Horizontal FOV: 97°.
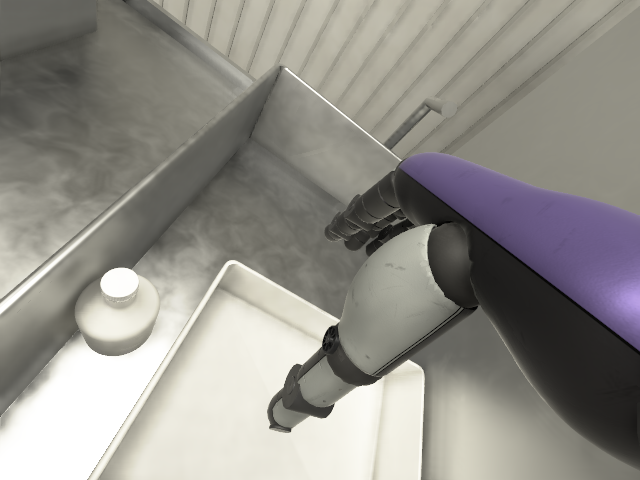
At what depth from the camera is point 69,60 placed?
2.162 feet

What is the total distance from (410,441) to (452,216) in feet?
1.933

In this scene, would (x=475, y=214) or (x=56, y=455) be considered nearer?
(x=475, y=214)

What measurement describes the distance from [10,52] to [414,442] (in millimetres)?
1127

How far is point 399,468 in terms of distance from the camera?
0.533 meters

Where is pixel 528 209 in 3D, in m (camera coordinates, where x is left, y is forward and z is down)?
(-0.072, 0.098, -0.011)

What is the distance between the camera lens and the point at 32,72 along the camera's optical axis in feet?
1.972

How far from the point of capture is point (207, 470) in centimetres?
44.8

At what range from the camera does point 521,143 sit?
2.584 ft

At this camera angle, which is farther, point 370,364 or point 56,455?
point 56,455

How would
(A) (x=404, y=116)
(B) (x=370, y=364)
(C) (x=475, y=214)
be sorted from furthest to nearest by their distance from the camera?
(A) (x=404, y=116)
(B) (x=370, y=364)
(C) (x=475, y=214)

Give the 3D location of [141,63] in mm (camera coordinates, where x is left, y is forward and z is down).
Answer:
(484, 767, -478)

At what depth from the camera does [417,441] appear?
0.533 meters

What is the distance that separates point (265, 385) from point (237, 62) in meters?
2.291

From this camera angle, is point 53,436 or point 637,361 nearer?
point 637,361

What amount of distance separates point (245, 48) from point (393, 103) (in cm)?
112.6

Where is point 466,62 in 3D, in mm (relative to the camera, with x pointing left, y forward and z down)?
(-894, 1726, -1083)

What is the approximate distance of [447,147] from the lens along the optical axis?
2.119 m

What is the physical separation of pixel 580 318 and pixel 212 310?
0.578 m

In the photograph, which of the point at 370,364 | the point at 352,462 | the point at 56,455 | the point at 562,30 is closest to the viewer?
the point at 370,364

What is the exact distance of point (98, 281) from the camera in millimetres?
376

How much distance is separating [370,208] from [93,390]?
49.6cm

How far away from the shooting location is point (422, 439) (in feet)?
1.828
